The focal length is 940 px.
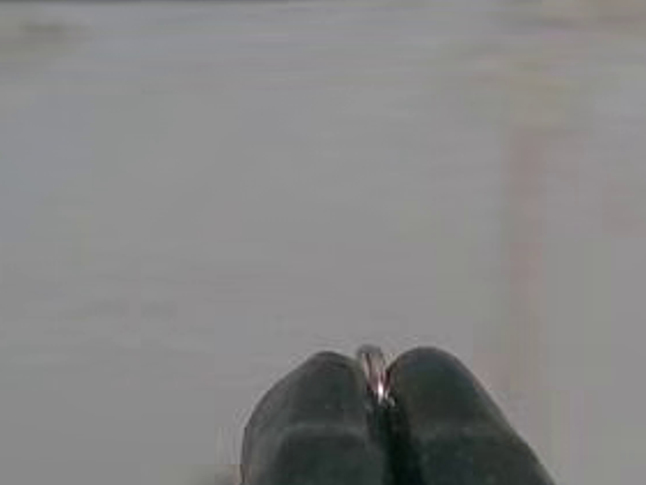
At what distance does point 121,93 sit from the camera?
1.144ft

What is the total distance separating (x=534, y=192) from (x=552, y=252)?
26 millimetres

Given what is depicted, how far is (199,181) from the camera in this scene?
36.0 centimetres

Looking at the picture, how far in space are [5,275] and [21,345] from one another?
30 millimetres

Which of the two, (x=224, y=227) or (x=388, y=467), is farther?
(x=224, y=227)

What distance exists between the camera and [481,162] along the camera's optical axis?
0.36m

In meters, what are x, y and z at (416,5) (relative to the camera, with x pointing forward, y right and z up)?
(0.345, 0.033, 0.083)

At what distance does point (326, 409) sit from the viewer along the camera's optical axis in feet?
0.26

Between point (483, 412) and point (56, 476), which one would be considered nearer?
point (483, 412)

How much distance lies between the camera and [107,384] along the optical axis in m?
0.38

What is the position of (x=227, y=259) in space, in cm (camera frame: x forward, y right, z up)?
(37.1, -3.8, -0.7)

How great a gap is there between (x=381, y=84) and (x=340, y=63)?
0.02 m

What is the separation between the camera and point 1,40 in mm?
340

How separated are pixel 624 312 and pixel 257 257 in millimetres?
152

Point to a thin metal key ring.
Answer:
(367,363)

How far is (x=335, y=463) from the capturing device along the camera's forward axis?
71 mm

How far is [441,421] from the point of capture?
77mm
